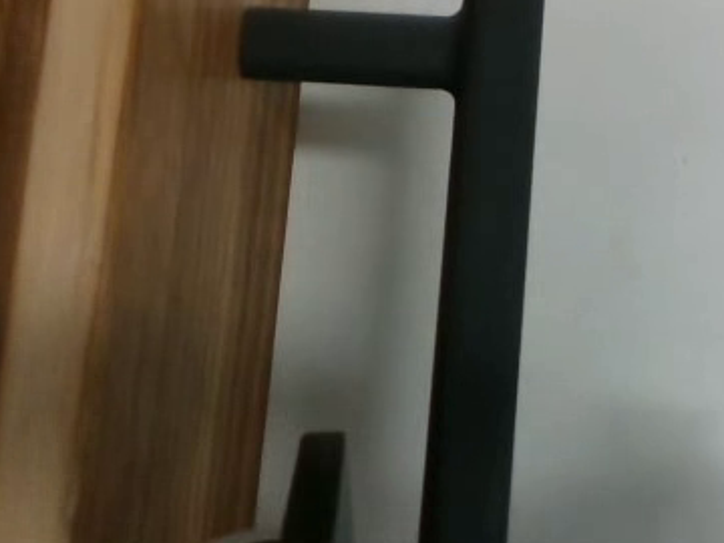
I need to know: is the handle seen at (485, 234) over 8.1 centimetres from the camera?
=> yes
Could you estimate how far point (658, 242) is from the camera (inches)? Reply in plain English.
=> The depth of point (658, 242) is 10.4 inches.
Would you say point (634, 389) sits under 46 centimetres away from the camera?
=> yes
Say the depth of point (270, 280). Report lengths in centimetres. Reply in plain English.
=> Point (270, 280) lies at roughly 26.5 centimetres from the camera.
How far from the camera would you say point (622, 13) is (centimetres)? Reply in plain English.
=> In this image, the depth of point (622, 13) is roughly 27.9 centimetres.
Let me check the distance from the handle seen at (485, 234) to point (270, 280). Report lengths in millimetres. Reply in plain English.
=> From the handle seen at (485, 234) to point (270, 280) it is 75 millimetres.
